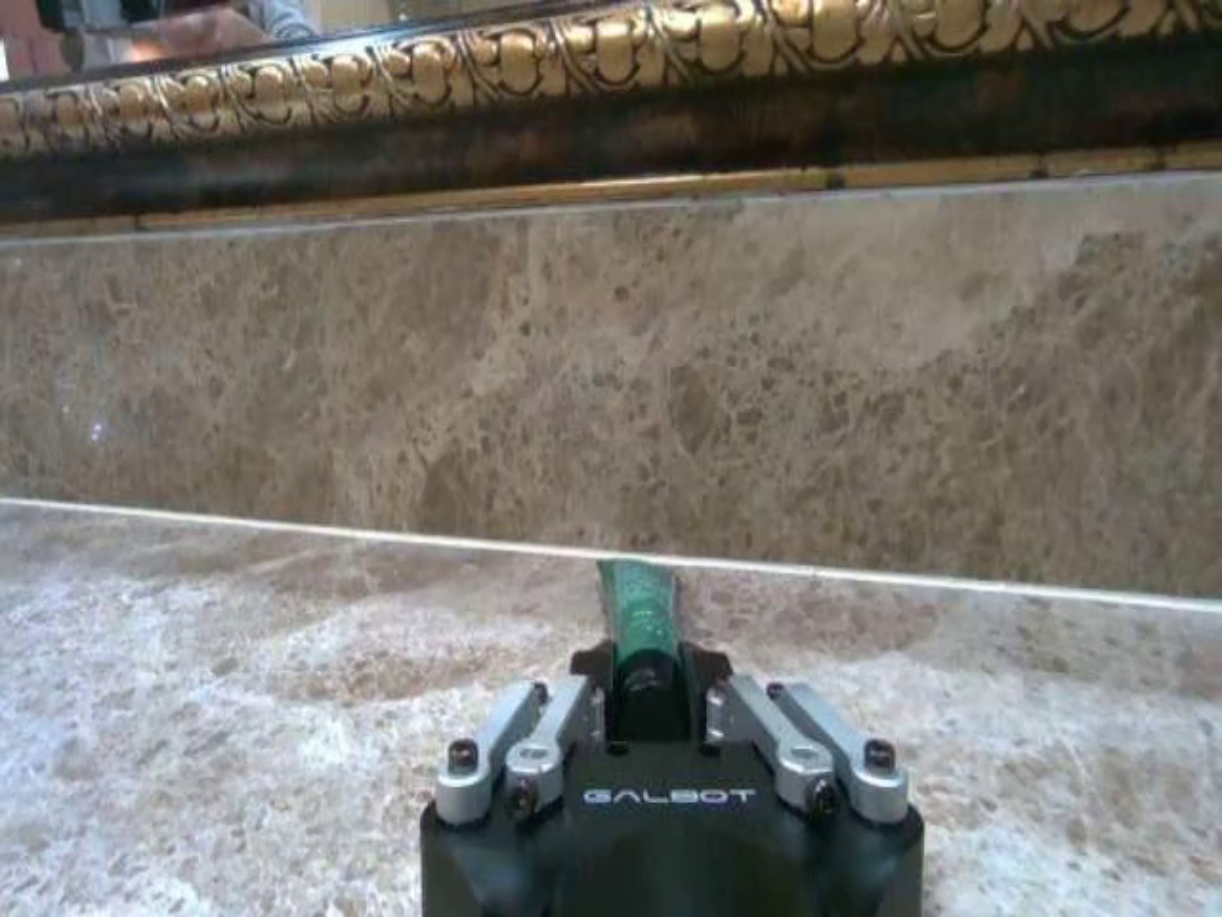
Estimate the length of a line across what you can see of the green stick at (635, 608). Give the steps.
Physical span ≈ 2.6 cm
Edge pixels: (608, 613), (676, 603)
Span in the image = √((676 - 608)² + (613 - 603)²) = 69 px
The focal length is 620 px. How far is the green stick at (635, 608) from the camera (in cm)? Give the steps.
Distance from the camera = focal length · physical span / span in the image = 620 · 2.6 / 69 = 23.4 cm
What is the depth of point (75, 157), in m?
0.31
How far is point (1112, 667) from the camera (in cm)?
22.2
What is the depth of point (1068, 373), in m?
0.24
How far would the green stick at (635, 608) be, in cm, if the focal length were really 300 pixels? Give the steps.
Distance from the camera = focal length · physical span / span in the image = 300 · 2.6 / 69 = 11.3 cm
